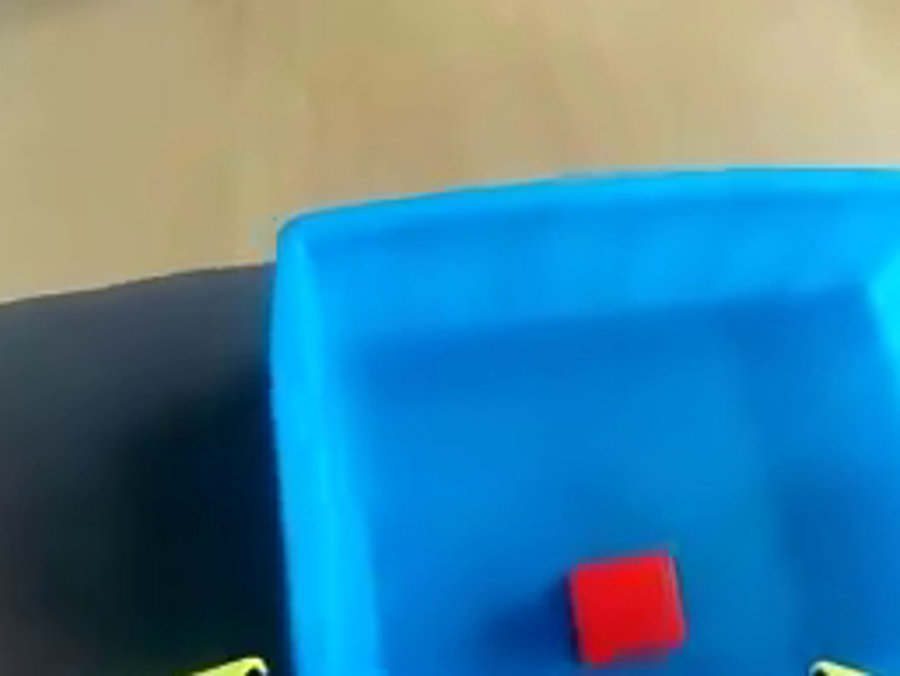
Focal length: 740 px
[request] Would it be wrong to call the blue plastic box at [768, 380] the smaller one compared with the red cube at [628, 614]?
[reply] Yes.
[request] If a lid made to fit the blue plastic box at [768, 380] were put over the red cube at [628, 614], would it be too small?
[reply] No.
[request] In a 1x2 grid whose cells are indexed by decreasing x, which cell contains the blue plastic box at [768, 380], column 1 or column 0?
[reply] Column 0.
